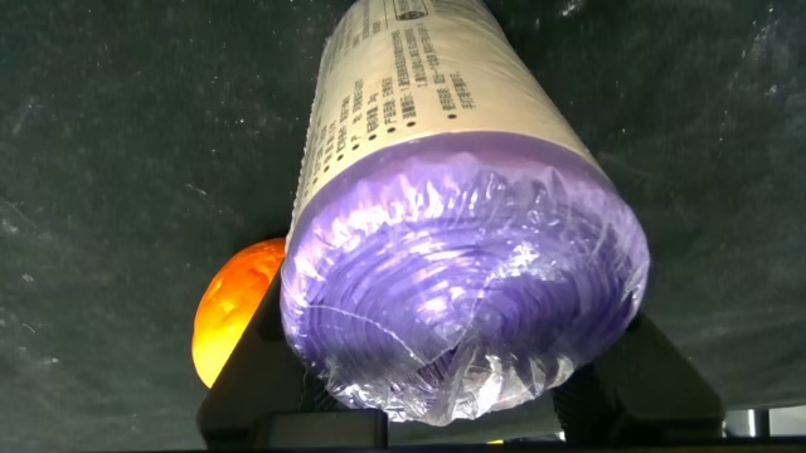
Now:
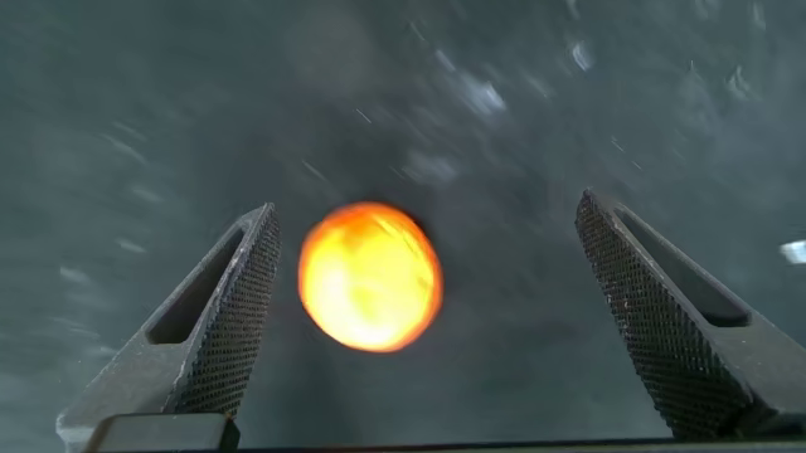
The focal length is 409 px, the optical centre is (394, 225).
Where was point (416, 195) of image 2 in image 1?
hidden
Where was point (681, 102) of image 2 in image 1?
[742, 68]
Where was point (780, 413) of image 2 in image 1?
on the gripper
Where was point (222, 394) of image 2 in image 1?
on the gripper
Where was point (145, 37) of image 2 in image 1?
out of view
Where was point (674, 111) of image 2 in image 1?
[726, 82]
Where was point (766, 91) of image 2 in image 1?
out of view
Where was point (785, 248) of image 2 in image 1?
out of view
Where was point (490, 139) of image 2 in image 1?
hidden
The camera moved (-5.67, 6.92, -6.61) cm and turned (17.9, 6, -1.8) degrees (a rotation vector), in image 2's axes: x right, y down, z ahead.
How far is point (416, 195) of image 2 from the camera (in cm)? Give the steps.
Match in image 1: hidden, so can't triangulate
Estimated depth ≈ 24.0 cm
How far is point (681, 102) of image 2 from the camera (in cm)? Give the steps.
Match in image 1: (742, 68)
Lens distortion: small
Corrected for the turn = (742, 68) rotated by (-17.9, -6, 1.8) degrees = (659, 218)
Parallax in y = 218 − 102 = 116 px
Pixels from centre = 218 − 225 = -7 px
Depth = (focal length × move down − pixels from centre × move ahead) / parallax = (409 × 6.92 − (-7) × (-6.61)) / 116 = (2830.28 − 46.27) / 116 = 2784.01 / 116 = 24.0 cm
